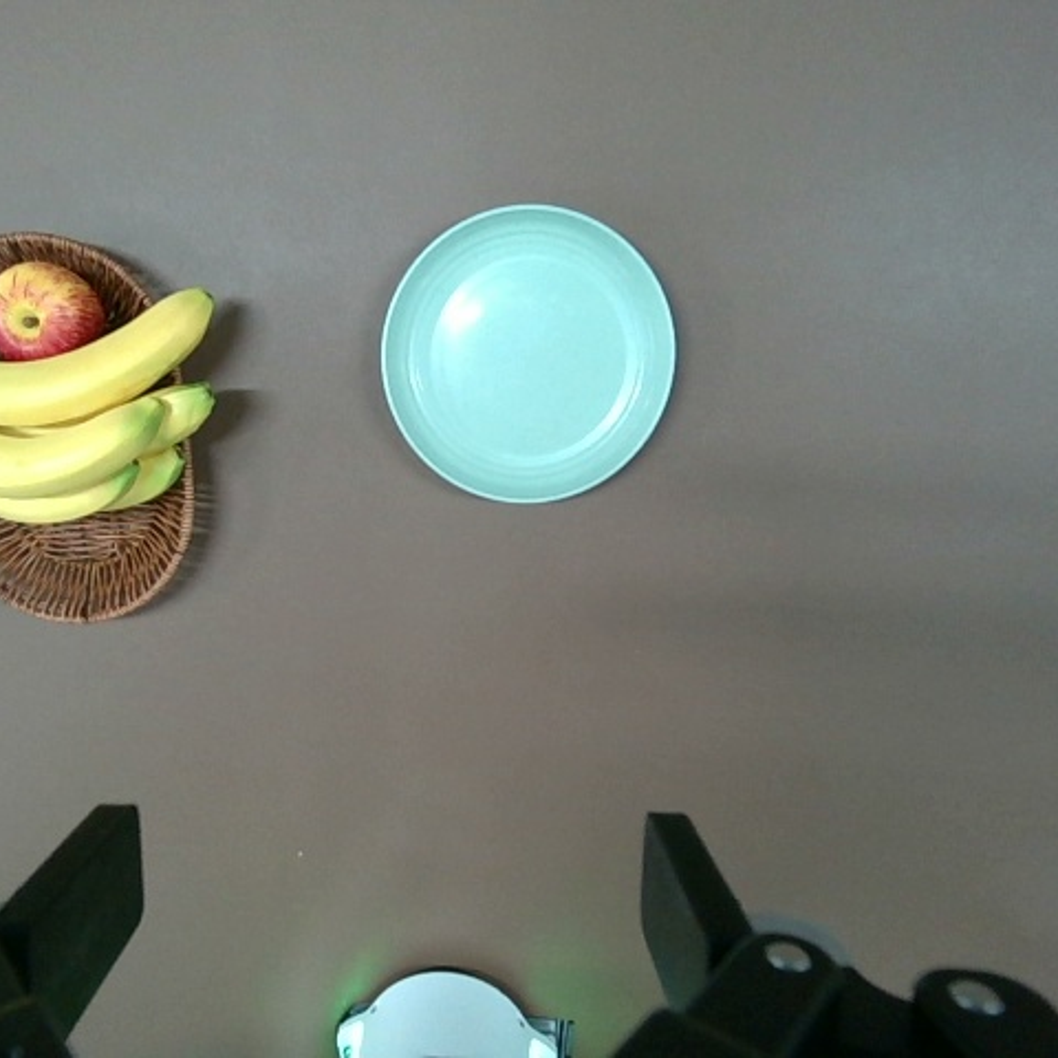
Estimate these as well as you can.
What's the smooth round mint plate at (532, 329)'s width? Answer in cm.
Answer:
Approx. 19.8 cm
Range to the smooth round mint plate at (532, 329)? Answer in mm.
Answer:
Approx. 593 mm
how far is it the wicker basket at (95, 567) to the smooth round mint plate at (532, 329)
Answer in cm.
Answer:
Approx. 37.5 cm
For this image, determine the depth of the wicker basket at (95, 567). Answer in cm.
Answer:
Approx. 65.7 cm
